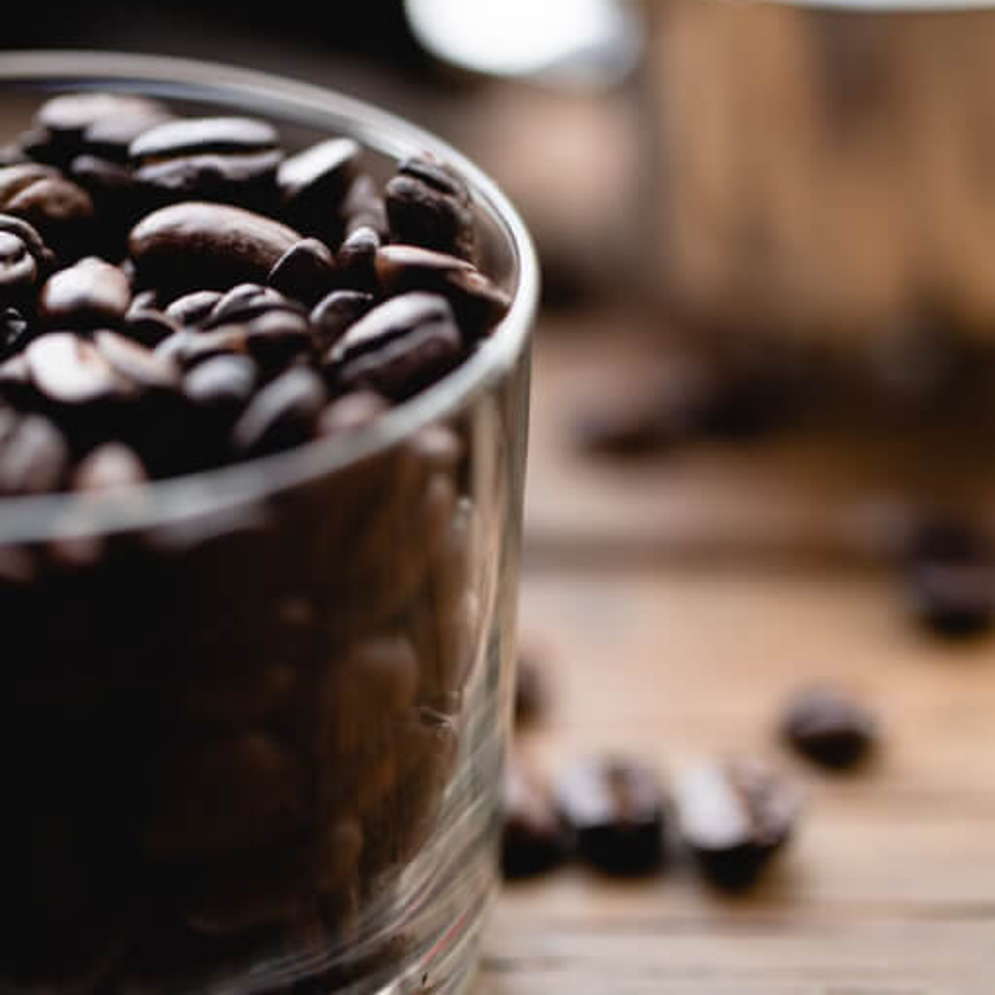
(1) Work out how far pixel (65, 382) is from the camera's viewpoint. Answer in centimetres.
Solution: 14.8 centimetres, roughly.
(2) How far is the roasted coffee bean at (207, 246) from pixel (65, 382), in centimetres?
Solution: 2.1 centimetres
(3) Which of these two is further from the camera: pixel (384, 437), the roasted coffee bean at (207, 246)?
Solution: Looks like the roasted coffee bean at (207, 246).
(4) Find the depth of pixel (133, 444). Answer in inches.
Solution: 5.8 inches, roughly.
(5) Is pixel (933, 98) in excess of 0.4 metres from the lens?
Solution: No.
